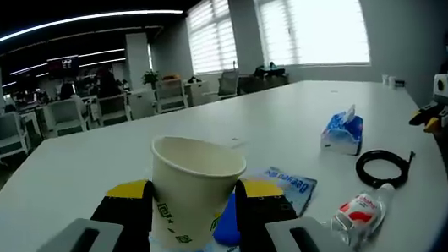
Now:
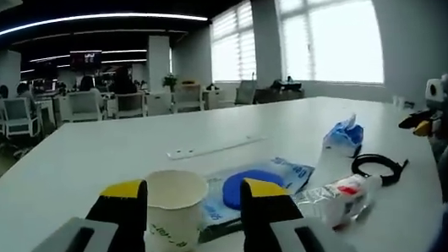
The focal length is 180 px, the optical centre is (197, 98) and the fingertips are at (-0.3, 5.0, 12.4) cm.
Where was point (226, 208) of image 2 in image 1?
[220, 248]
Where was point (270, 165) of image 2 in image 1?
[265, 177]
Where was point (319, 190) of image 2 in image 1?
[332, 223]
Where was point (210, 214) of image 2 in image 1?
out of view
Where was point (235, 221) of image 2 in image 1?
out of view
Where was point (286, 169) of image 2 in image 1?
[284, 183]
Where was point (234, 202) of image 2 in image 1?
[229, 236]
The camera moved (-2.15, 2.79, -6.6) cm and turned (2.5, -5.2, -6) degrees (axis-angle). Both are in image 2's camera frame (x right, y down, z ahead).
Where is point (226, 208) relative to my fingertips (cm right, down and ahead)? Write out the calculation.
Same point in image 1: (220, 248)
Lens distortion: too large to triangulate
Depth by eye ≈ 21.0 cm
Right of the camera ≈ 4.0 cm
Down from the camera ≈ 15.2 cm
From the fingertips = (right, down, depth) − fingertips = (4.0, 15.2, 21.0) − (-0.3, 5.0, 12.4) = (4.3, 10.2, 8.6) cm
Would closing now pinch that exact spot? no
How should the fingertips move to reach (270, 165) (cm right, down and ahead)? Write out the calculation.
Same point in image 1: (265, 177)
Lens distortion: too large to triangulate
Depth by eye ≈ 30.9 cm
Right of the camera ≈ 14.1 cm
Down from the camera ≈ 13.0 cm
From the fingertips = (right, down, depth) − fingertips = (14.1, 13.0, 30.9) − (-0.3, 5.0, 12.4) = (14.4, 8.0, 18.5) cm
Would closing now pinch that exact spot? no
